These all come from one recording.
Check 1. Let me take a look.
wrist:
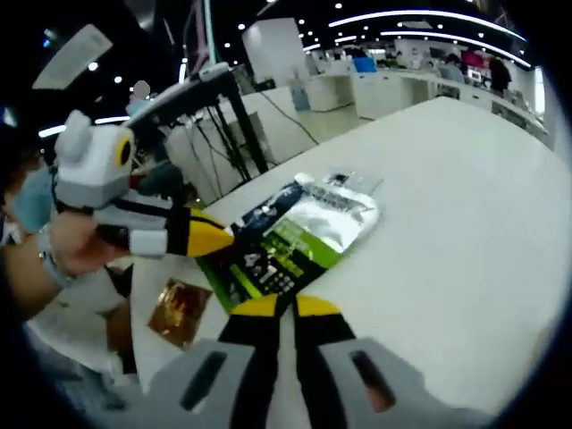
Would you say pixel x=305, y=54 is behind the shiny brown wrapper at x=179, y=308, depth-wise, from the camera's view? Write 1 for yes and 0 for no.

1

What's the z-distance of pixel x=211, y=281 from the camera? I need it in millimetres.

156

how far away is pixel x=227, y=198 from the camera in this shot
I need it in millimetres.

254

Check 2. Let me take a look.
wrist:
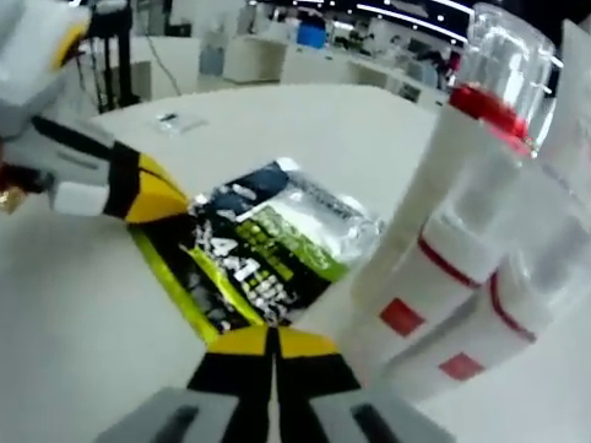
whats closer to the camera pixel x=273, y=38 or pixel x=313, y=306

pixel x=313, y=306

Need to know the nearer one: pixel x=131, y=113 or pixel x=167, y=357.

pixel x=167, y=357

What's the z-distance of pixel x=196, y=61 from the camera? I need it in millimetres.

1630

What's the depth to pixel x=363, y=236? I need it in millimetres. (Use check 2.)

204

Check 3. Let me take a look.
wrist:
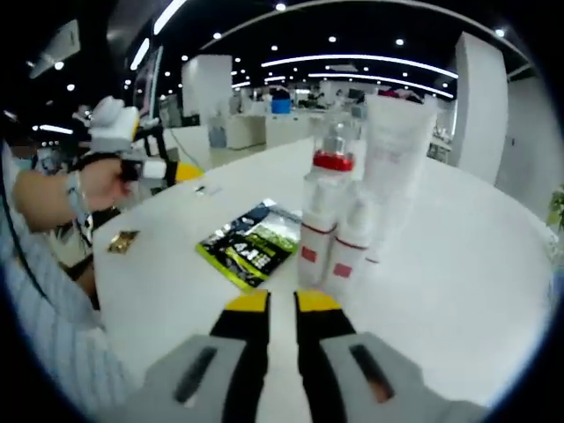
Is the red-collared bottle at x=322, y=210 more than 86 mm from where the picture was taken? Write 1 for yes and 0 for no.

1

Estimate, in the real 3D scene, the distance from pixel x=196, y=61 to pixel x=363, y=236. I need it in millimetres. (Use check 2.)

2073

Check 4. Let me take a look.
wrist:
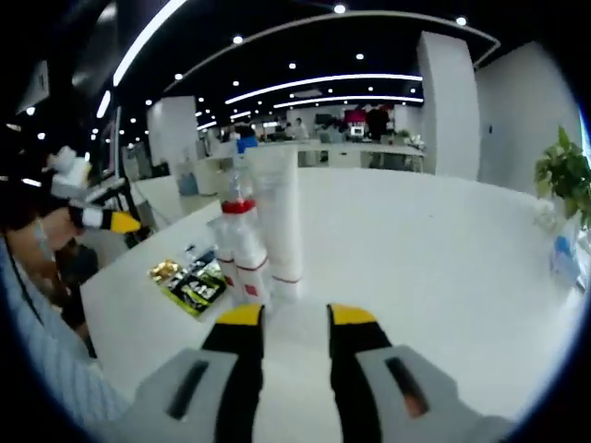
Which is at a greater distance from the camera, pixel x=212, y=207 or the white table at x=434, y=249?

pixel x=212, y=207

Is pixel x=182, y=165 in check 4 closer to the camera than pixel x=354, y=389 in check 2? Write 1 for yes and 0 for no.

0

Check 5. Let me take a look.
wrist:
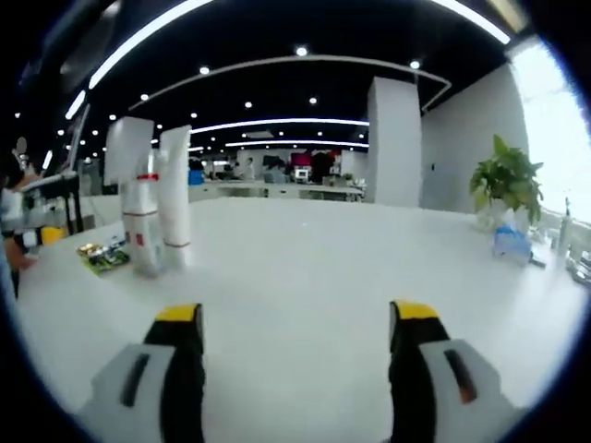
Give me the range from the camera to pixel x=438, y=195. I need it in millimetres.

2359

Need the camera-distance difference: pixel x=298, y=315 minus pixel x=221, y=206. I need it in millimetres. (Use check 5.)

-652

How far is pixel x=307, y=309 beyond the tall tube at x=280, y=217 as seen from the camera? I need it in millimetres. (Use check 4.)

32

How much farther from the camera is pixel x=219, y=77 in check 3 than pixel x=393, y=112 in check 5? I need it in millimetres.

1156

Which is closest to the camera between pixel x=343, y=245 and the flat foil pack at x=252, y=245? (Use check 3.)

pixel x=343, y=245

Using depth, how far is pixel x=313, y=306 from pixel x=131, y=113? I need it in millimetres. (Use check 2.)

362

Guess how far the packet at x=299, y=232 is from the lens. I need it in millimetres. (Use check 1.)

166

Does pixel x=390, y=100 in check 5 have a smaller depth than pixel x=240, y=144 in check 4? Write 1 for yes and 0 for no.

1

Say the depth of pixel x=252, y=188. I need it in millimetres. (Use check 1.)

258

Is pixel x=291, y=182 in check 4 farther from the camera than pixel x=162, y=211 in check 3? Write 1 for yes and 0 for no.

0

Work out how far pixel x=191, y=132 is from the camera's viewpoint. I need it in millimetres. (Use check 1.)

1272

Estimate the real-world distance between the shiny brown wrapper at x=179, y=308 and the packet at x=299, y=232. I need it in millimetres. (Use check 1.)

137

